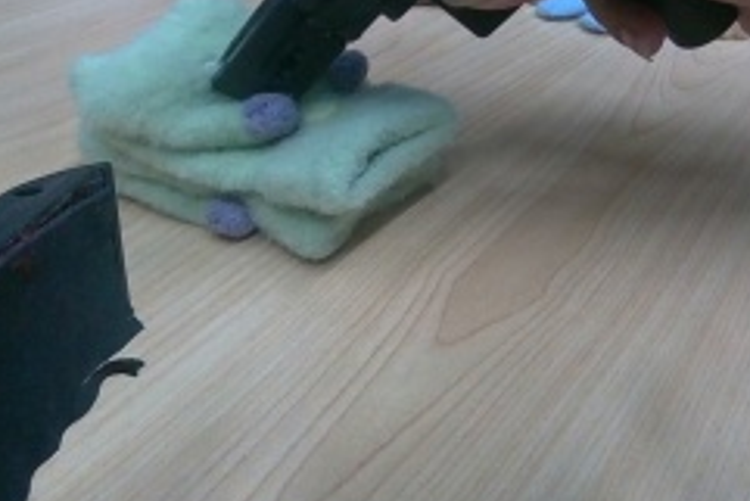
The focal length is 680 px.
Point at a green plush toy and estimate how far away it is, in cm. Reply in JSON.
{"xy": [266, 163], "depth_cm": 19.5}
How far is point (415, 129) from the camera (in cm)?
20.7
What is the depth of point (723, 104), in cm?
27.4
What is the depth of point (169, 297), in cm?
19.0
